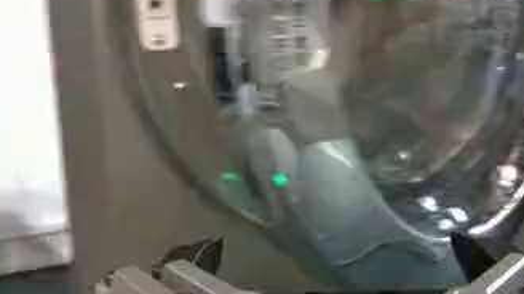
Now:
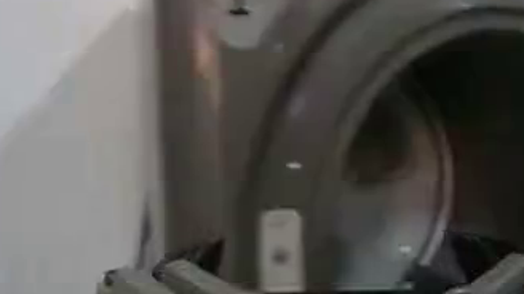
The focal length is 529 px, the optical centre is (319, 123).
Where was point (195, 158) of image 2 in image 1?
out of view
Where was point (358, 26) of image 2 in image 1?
out of view
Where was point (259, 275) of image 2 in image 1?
[137, 19]
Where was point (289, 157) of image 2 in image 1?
out of view
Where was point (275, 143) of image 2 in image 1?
out of view
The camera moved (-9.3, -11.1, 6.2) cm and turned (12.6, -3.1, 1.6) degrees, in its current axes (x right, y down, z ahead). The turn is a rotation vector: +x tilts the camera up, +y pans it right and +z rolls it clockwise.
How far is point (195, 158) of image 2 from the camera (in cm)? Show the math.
Match in image 1: out of view, so can't triangulate
Depth ≈ 43.7 cm
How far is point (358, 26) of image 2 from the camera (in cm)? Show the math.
Match in image 1: out of view, so can't triangulate
Depth ≈ 48.0 cm
